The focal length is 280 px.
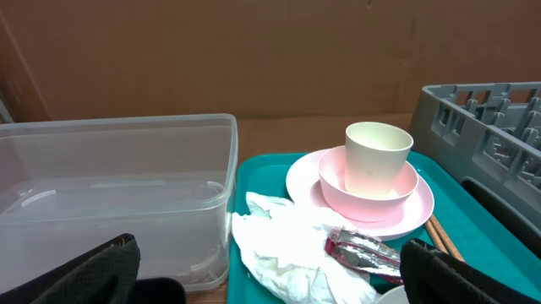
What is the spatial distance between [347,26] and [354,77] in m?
0.104

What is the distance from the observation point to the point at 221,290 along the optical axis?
0.856 ft

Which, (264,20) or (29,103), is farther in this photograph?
(29,103)

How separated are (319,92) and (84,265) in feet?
1.888

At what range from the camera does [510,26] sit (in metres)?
0.543

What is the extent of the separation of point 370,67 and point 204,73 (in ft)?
1.141

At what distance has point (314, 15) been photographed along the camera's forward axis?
52.3 cm

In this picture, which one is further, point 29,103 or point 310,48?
point 29,103

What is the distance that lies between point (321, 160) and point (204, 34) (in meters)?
0.356

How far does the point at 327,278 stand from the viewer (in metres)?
0.231

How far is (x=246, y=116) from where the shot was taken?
623 millimetres

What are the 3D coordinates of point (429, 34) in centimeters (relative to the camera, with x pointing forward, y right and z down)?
(54.6, 31.8, -23.8)

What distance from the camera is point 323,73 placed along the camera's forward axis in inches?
22.79

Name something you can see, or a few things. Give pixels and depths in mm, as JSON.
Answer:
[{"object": "pink bowl", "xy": [359, 206], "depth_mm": 302}, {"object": "brown cardboard wall", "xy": [253, 51], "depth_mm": 552}, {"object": "white cup", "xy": [378, 152], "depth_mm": 301}]

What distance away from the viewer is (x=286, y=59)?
0.562 metres

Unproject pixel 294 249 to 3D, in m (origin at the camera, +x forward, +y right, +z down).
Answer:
(0.267, 0.023, 0.094)

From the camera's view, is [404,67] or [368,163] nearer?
[368,163]

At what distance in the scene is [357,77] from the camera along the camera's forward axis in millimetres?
586
